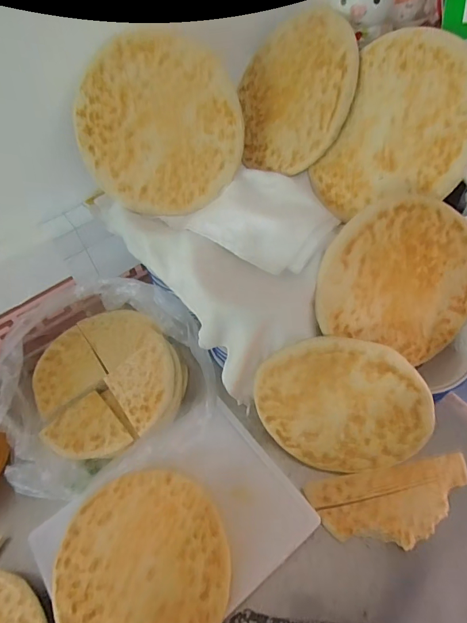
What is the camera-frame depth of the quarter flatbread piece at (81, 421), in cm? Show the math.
Edge pixels: (54, 451), (111, 408)
Physical size across the view: about 12.6 cm
Size in the image = sqrt((111 - 54)^2 + (451 - 408)^2) = 71 px
Focal length: about 400 px
Distance = focal length * physical size / size in the image = 400 * 12.6 / 71 = 71.0 cm
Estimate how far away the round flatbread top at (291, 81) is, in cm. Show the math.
Edge pixels: (324, 7), (269, 171)
Physical size across the view: about 28.5 cm
Size in the image = sqrt((324 - 269)^2 + (171 - 7)^2) = 173 px
Distance = focal length * physical size / size in the image = 400 * 28.5 / 173 = 65.9 cm
